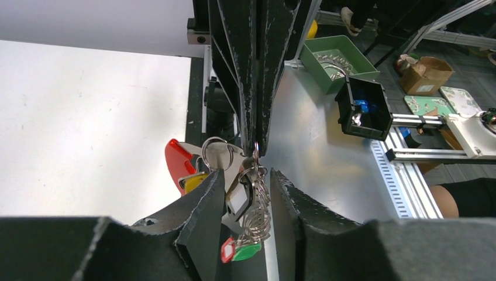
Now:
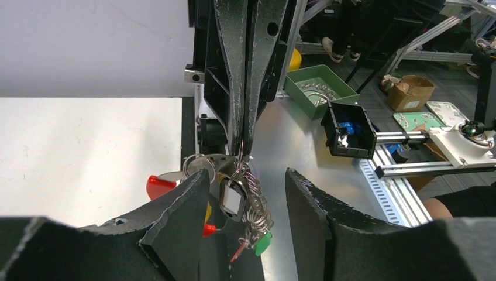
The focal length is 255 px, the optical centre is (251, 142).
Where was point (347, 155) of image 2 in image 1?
[359, 134]
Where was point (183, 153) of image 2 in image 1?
[190, 117]
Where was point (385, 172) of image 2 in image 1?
[397, 155]
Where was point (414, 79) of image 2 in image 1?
[433, 62]
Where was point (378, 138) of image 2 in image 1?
[394, 120]
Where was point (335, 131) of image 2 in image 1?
[350, 108]
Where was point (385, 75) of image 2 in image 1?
[401, 55]
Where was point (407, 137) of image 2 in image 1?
[423, 122]
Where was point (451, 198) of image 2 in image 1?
[458, 187]
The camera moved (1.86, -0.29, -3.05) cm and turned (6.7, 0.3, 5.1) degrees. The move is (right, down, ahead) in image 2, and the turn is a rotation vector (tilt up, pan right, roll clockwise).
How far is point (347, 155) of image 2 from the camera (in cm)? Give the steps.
Match in image 1: (359, 134)
Lens distortion: small
Without the rotation = (359, 134) rotated by (-6.7, -0.3, -5.1) degrees = (358, 154)
Disparity in x = 358 - 347 = 11 px
Pixels from centre = 358 - 251 = 107 px
Depth = (focal length * move right - pixels from centre * move ahead) / disparity = (255 * 1.86 - 107 * (-3.05)) / 11 = (474.3 - (-326.35)) / 11 = 800.65 / 11 = 72.8 cm
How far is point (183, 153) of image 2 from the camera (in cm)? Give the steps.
Match in image 1: (190, 117)
Lens distortion: small
Without the rotation = (190, 117) rotated by (-6.7, -0.3, -5.1) degrees = (188, 152)
Disparity in x = 188 - 183 = 5 px, too small to triangulate
Depth ≈ 67.4 cm
